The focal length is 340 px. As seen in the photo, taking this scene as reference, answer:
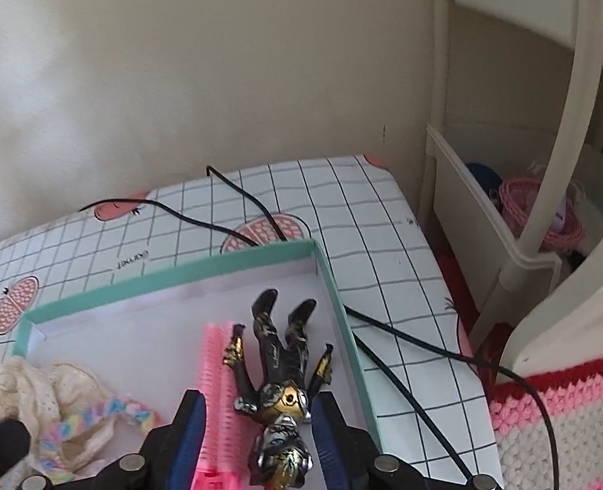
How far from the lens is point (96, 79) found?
0.961 feet

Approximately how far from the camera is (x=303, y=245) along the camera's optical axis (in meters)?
0.211

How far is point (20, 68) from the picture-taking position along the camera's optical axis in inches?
9.77

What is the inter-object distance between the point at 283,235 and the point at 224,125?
184 mm

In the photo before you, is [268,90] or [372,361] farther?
[268,90]

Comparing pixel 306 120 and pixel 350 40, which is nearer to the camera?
pixel 350 40

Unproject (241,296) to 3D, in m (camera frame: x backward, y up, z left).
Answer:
(-0.216, -0.034, 0.039)

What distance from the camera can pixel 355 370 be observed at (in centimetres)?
15.7

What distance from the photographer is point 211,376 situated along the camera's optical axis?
157 millimetres

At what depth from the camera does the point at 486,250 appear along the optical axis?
278mm

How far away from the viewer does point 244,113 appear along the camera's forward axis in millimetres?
360

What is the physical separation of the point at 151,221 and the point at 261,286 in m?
0.149

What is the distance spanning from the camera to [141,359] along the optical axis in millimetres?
189

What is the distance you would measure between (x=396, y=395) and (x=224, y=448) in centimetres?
9.9

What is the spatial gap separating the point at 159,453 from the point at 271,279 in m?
0.156

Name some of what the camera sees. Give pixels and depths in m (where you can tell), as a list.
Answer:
- pastel braided hair tie [96,417]
- teal-rimmed tray [172,277]: 0.207 m
- cream lace scrunchie [29,390]
- pink hair roller clip [219,390]: 0.154 m

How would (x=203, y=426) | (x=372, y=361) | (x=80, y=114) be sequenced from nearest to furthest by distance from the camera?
(x=203, y=426), (x=372, y=361), (x=80, y=114)

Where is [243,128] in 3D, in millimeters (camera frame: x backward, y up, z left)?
(-373, 137, 63)
